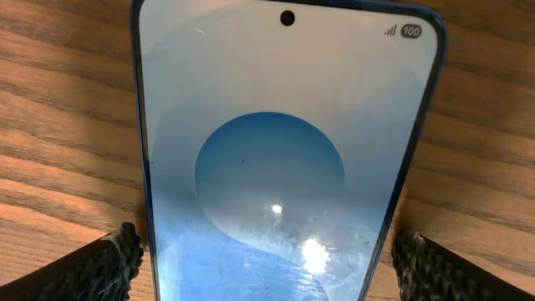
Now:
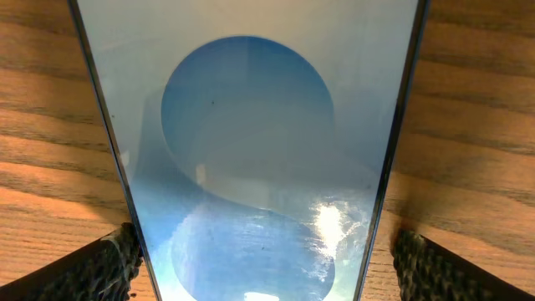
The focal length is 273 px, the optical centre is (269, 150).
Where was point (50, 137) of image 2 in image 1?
[86, 170]
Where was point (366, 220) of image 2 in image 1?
[363, 271]
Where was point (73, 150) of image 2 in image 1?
[105, 183]
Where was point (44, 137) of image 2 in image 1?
[81, 170]
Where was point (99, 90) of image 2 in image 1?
[146, 141]
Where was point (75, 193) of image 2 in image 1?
[98, 221]
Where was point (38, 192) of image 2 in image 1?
[62, 217]
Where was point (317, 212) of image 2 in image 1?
[319, 261]
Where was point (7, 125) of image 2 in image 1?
[49, 157]
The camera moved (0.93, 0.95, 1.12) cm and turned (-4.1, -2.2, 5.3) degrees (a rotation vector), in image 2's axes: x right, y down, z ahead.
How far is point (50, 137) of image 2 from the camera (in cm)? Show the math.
In image 1: (86, 170)
Lens distortion: small
Without the rotation = (86, 170) rotated by (4.1, 2.2, -5.3) degrees = (103, 166)
Shift in x = 103 − 50 = 53 px
Pixels from centre = 103 − 269 = -166 px
Depth = (focal length × move right − pixels from centre × move ahead) / shift = (273 × 0.93 − (-166) × 1.12) / 53 = (253.89 − (-185.92)) / 53 = 439.81 / 53 = 8.3 cm
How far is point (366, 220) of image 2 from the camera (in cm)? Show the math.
In image 1: (363, 271)
Lens distortion: small
Without the rotation = (363, 271) rotated by (4.1, 2.2, -5.3) degrees = (382, 240)
Shift in y = 240 − 220 = 20 px
Pixels from centre = 240 − 150 = 90 px
Depth = (focal length × move down − pixels from centre × move ahead) / shift = (273 × 0.95 − 90 × 1.12) / 20 = (259.35 − 100.8) / 20 = 158.55 / 20 = 7.9 cm
